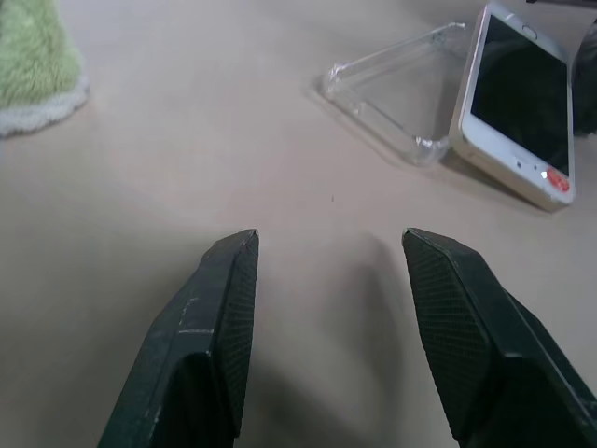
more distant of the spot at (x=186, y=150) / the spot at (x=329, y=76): The spot at (x=329, y=76).
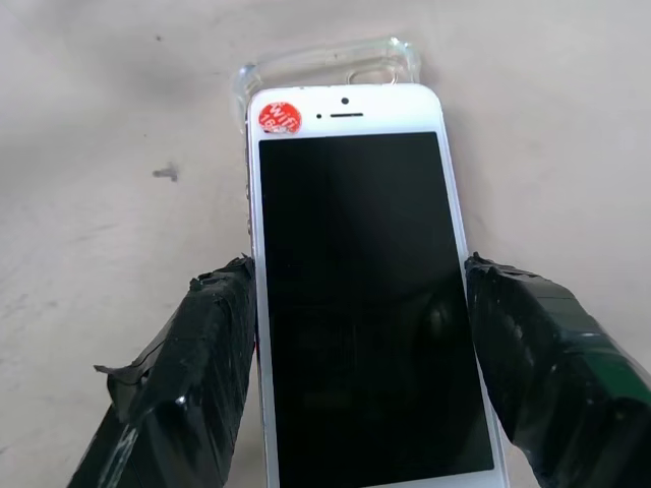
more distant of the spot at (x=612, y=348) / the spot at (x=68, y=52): The spot at (x=68, y=52).
